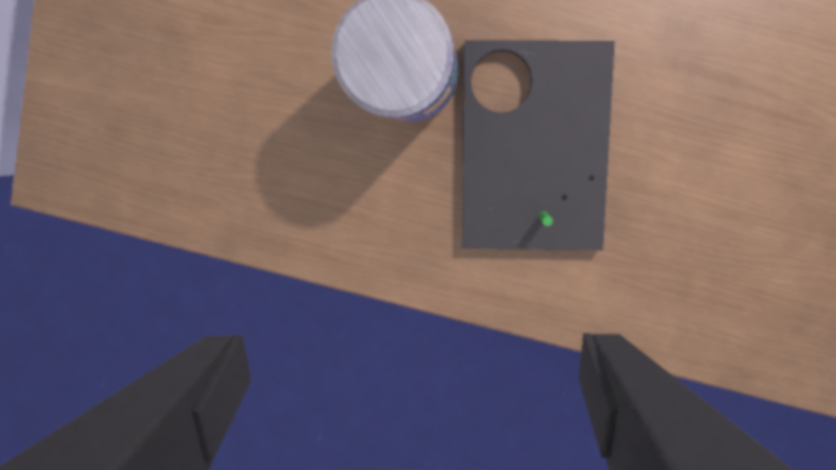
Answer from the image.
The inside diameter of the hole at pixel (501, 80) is 4.6 centimetres.
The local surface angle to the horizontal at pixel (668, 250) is 0 degrees.
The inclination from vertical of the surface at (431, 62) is 90 degrees.
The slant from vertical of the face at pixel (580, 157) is 90 degrees.
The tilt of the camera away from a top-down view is 11 degrees.
